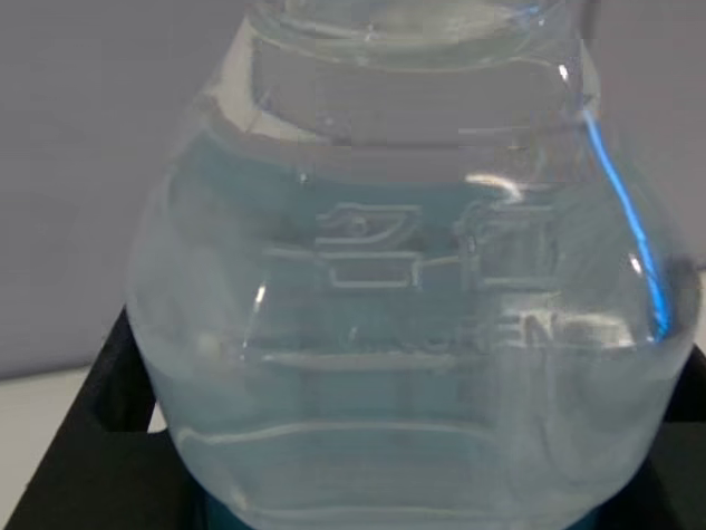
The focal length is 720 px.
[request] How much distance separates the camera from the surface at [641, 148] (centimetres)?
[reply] Approx. 32.3 cm
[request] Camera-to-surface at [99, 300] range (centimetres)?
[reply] Approx. 29.9 cm
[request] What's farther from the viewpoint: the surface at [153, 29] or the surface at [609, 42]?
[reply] The surface at [609, 42]
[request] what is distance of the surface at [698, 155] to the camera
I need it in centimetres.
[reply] Approx. 33.4 cm
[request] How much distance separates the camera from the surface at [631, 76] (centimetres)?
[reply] Approx. 29.9 cm
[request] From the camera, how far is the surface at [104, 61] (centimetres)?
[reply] Approx. 24.0 cm
